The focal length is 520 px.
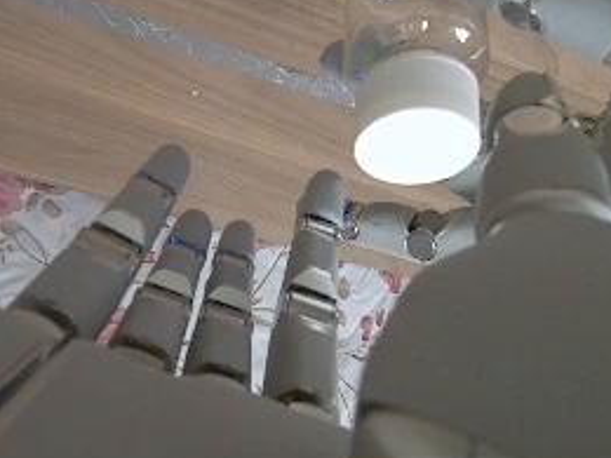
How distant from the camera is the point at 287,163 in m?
0.472

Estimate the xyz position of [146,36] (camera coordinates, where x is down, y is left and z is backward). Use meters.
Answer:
(-0.118, 0.107, -0.349)

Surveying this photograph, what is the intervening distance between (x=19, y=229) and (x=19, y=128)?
122 millimetres

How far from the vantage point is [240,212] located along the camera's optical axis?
563mm

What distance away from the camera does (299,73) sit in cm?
37.1

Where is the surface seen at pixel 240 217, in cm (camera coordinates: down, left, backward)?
(-1.1, 7.3, -57.3)

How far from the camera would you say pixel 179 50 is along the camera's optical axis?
359 millimetres

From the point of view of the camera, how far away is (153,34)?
0.346 m

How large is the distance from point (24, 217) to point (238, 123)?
27.7cm

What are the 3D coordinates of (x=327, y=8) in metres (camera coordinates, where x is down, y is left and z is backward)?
(-0.120, -0.012, -0.319)

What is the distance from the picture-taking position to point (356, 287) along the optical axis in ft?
2.187

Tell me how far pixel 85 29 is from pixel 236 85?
0.107 metres

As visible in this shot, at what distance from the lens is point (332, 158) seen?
460mm

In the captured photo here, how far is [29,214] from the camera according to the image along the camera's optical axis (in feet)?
1.769

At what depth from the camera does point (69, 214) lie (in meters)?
0.553
